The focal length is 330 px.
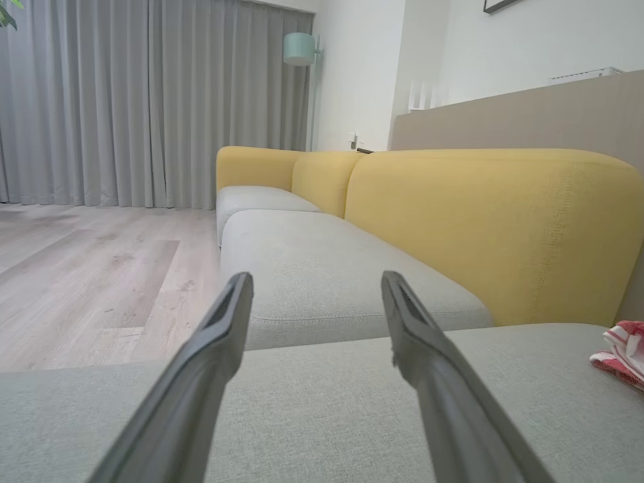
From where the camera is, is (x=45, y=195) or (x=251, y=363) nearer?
(x=251, y=363)

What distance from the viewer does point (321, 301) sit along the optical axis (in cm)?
60.6

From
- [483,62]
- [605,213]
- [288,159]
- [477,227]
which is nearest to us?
[605,213]

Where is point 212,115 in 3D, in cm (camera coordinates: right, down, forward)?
(-110.0, -126.7, 329.8)

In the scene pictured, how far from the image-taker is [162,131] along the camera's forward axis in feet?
10.458

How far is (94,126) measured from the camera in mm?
2995

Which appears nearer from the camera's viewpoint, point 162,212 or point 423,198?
point 423,198

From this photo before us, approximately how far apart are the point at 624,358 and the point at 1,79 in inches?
165.03

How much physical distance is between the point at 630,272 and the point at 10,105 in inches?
165.23

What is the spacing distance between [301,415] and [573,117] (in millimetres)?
1101

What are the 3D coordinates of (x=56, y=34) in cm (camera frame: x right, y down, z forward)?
(-232.2, -181.5, 276.0)

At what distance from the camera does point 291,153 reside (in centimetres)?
278.8

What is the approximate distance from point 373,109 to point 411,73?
1.001 ft

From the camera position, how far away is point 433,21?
1807mm

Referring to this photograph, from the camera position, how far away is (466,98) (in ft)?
5.549

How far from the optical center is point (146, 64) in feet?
9.926

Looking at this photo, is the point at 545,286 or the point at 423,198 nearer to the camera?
the point at 545,286

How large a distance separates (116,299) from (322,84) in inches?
103.74

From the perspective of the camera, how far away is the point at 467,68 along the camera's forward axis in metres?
1.685

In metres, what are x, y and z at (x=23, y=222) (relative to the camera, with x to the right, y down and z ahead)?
(-2.170, -0.142, 2.267)

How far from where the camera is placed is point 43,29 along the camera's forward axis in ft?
8.924

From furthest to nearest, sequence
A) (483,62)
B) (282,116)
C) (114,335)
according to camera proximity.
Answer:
(282,116) > (483,62) > (114,335)

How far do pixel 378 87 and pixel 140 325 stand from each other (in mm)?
1806
